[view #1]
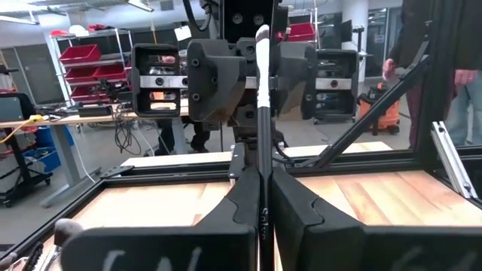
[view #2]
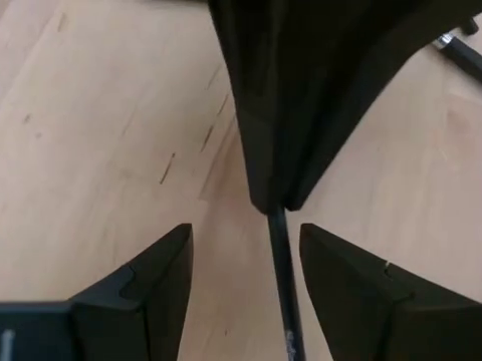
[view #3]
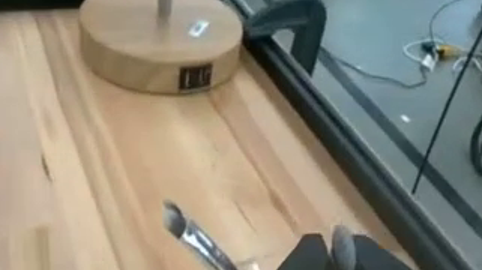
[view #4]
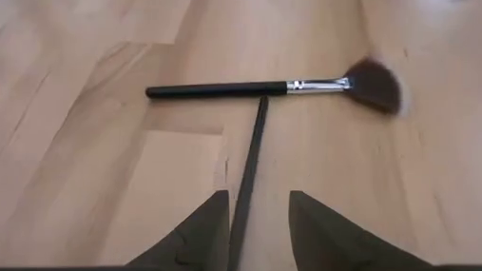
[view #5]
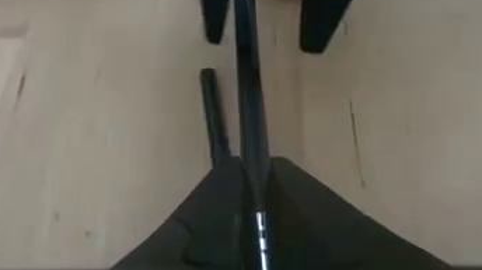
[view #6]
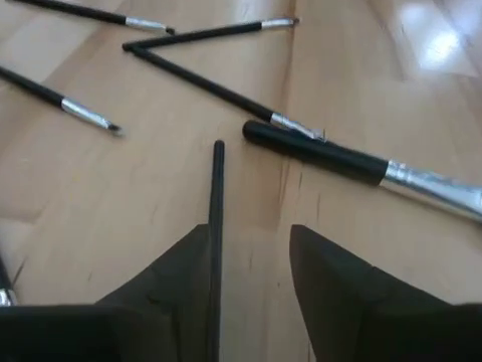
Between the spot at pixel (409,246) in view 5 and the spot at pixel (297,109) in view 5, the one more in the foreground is the spot at pixel (409,246) in view 5.
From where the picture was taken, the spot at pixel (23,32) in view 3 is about 45 cm away.
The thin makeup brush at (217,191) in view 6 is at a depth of 14 cm.
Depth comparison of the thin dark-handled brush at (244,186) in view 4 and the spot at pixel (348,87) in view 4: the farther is the spot at pixel (348,87) in view 4.
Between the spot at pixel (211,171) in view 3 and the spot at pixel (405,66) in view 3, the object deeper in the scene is the spot at pixel (405,66) in view 3.
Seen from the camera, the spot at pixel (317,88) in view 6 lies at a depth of 20 cm.
